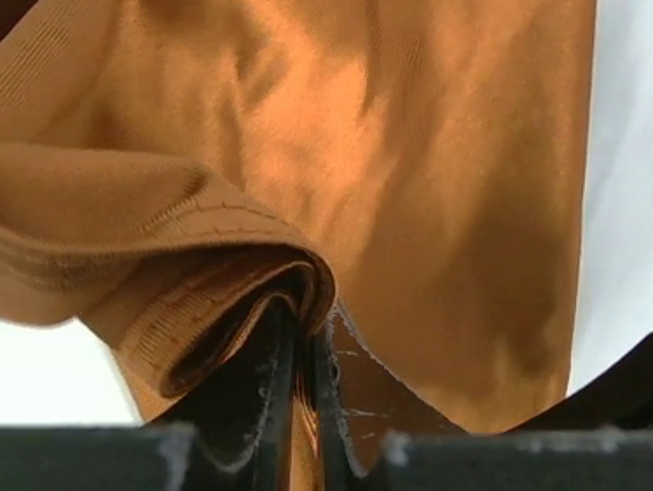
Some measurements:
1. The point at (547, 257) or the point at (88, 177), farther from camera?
The point at (547, 257).
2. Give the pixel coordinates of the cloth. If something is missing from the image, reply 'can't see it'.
(358, 100)
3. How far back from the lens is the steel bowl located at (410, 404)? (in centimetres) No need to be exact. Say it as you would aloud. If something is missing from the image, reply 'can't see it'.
can't see it
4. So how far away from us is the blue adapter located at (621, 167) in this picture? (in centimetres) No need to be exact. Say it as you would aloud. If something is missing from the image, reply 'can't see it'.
can't see it
